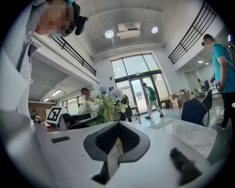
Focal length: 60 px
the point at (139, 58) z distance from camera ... 3.92m
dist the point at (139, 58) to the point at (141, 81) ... 2.06m
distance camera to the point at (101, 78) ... 3.66m
